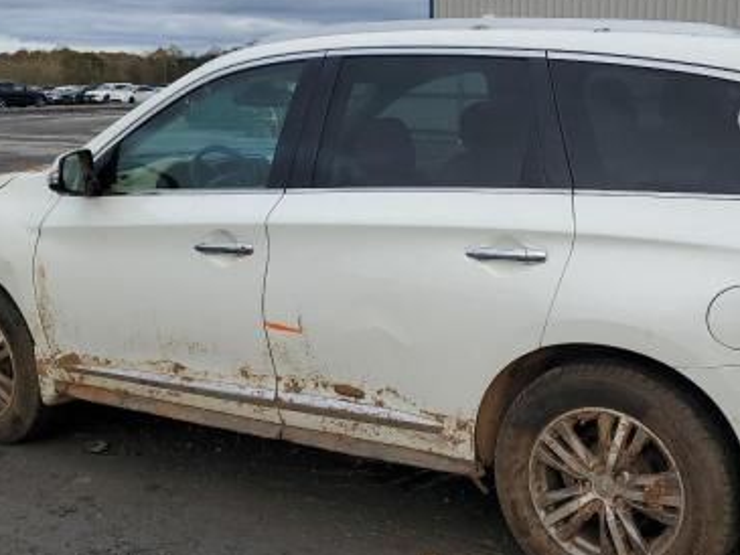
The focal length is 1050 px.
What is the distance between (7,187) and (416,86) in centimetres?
212

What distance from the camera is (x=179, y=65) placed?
7562cm

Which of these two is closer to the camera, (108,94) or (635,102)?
(635,102)

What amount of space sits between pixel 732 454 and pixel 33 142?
2463 cm

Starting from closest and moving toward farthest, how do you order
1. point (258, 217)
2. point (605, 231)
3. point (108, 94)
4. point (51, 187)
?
1. point (605, 231)
2. point (258, 217)
3. point (51, 187)
4. point (108, 94)

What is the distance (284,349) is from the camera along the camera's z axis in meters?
3.92

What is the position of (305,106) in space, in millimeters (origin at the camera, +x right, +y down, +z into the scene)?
(-237, -639, 4051)

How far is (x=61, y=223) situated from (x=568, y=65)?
228cm

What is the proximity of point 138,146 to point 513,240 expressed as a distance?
1876 mm

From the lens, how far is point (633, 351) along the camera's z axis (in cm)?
313

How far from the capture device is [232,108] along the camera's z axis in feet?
14.1

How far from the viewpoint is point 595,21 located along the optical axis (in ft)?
12.7

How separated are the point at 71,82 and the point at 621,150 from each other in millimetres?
81998

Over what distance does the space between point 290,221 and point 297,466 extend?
133 centimetres

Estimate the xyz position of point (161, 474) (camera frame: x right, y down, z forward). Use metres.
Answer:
(-0.91, 0.87, 4.69)

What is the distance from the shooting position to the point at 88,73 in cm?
8116

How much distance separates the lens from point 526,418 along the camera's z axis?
3418 millimetres

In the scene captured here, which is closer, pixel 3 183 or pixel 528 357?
pixel 528 357

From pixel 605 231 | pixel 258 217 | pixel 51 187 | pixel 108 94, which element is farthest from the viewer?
pixel 108 94

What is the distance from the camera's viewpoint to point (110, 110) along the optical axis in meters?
52.9

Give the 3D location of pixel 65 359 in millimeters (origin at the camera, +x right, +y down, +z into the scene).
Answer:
(-1294, 357, 4668)

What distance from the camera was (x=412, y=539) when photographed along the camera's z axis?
155 inches

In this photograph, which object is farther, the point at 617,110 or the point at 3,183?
the point at 3,183
